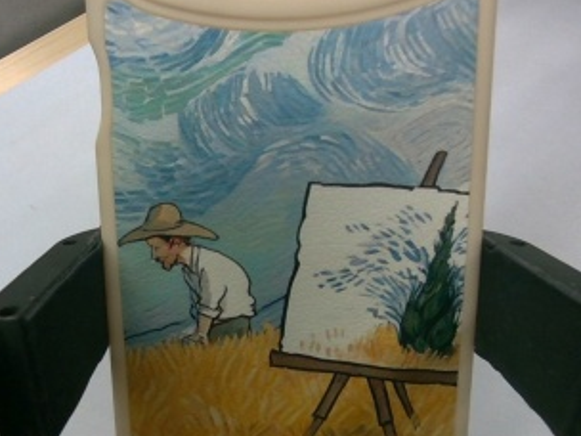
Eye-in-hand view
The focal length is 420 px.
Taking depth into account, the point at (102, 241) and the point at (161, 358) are 2.5 cm apart.
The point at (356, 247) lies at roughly 7.7 cm from the camera.
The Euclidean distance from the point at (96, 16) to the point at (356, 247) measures 6.2 cm.
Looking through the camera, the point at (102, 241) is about 7.6 cm away.
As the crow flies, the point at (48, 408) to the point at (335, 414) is 5.2 cm.
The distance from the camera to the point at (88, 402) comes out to 16.9 cm.
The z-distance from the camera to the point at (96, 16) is 6.9 cm.
